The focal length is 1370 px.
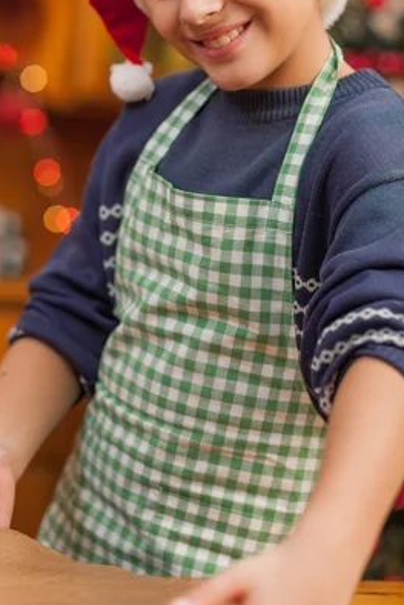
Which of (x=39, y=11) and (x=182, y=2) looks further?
(x=39, y=11)

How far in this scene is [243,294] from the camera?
43.0 inches

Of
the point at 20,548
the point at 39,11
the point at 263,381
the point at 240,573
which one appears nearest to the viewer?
the point at 240,573

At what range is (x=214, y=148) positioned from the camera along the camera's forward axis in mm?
1176

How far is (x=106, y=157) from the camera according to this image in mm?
1309

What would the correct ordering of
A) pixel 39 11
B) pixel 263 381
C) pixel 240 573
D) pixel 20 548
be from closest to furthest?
pixel 240 573
pixel 20 548
pixel 263 381
pixel 39 11

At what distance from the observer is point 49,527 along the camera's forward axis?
1296 millimetres

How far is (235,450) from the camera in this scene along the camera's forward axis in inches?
43.9

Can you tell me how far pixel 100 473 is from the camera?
1.21 metres

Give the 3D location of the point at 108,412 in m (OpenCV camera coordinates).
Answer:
(-0.08, 0.10, 1.21)

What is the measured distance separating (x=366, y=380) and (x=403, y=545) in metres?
1.62

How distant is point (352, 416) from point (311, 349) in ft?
0.56

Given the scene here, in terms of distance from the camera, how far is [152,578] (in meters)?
0.90

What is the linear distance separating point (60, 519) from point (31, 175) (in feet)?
6.36

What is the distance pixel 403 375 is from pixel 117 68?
0.60 m

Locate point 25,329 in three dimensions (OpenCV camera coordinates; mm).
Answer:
(-161, 24, 1242)

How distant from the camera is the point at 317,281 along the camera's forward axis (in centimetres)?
104

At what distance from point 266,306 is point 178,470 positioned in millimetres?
162

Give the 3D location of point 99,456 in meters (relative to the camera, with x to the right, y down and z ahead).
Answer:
(-0.09, 0.14, 1.21)

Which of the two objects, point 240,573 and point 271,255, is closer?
point 240,573

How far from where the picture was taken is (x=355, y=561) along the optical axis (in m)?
0.75

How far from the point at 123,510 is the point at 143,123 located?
369mm
